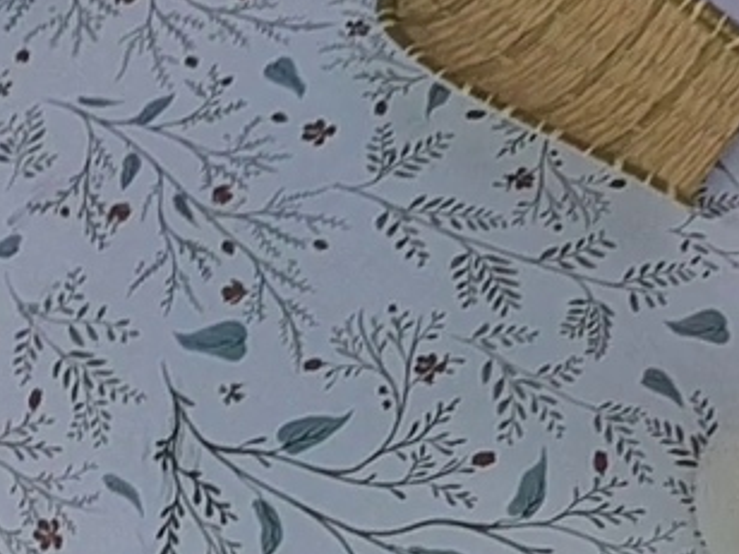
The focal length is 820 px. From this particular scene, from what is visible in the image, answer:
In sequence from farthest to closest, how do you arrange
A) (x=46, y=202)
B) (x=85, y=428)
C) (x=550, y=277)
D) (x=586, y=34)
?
(x=586, y=34) > (x=46, y=202) > (x=550, y=277) > (x=85, y=428)

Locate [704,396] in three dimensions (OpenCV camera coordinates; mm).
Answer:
(150, 55, 345)

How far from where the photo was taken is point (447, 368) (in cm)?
35.5

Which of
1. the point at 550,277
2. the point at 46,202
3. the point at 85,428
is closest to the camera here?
the point at 85,428

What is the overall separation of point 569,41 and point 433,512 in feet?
0.905

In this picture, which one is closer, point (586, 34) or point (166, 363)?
point (166, 363)

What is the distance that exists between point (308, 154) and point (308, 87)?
0.047 meters

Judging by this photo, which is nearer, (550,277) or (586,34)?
(550,277)

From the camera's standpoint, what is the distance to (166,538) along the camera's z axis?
31.9 centimetres

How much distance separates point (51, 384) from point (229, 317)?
0.290ft

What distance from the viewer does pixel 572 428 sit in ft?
1.114

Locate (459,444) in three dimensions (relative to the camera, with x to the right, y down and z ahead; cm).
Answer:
(3.7, 7.1, 33.7)

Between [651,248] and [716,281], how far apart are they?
37 millimetres

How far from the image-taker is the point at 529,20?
17.86 inches

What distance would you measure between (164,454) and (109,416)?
0.032 m

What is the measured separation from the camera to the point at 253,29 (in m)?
0.461

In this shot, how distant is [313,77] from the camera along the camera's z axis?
1.447ft

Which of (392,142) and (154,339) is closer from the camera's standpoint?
(154,339)

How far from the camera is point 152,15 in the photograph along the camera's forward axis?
469 mm

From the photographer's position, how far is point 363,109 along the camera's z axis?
429 mm

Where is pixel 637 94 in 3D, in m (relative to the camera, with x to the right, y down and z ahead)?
(0.142, -0.099, 0.415)

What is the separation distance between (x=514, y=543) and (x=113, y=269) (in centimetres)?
22.2

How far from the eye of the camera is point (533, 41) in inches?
17.58
